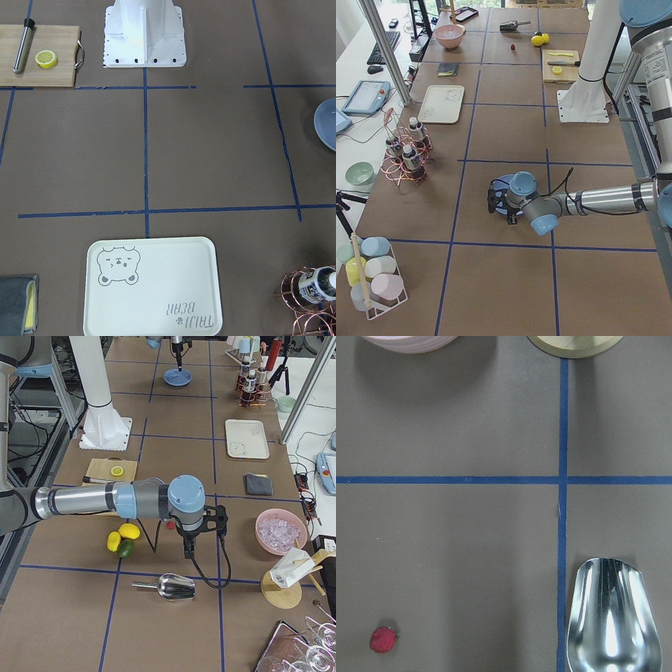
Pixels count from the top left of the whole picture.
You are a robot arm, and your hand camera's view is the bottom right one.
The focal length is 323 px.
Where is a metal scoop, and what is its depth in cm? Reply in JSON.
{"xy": [610, 616], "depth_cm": 36.2}
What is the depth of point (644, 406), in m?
0.395
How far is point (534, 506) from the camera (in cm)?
40.4
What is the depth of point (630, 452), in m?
0.393
